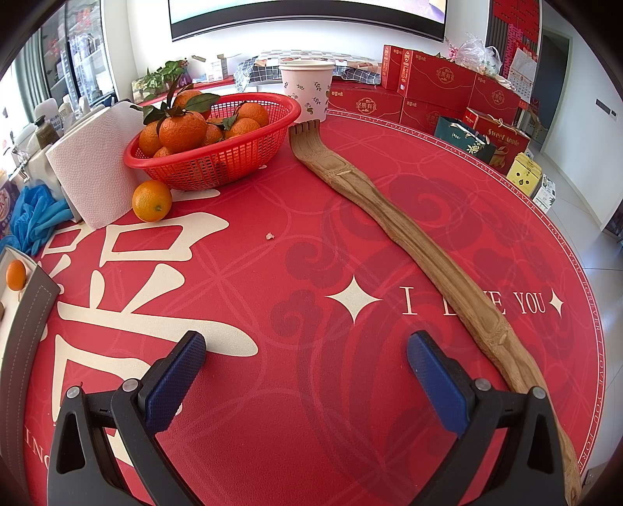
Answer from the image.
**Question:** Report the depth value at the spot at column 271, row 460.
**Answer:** ~8.0 centimeters

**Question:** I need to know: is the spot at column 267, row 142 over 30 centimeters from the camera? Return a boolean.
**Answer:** false

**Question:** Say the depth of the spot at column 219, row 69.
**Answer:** ~110.5 centimeters

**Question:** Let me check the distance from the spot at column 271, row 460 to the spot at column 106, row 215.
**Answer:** ~23.5 centimeters

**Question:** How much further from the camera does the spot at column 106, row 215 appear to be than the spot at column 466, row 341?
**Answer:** ~5.3 centimeters

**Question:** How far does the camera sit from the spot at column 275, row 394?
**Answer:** ~9.9 centimeters

